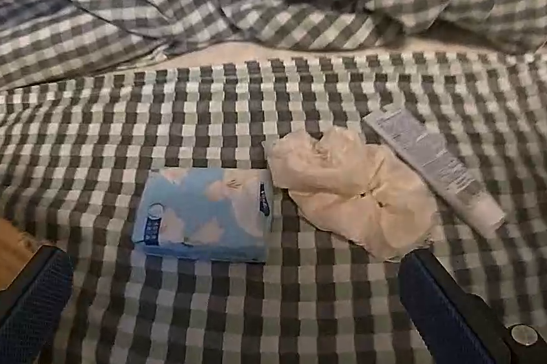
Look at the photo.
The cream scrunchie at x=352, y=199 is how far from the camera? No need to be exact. 8 inches
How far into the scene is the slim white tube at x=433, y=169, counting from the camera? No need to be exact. 9 inches
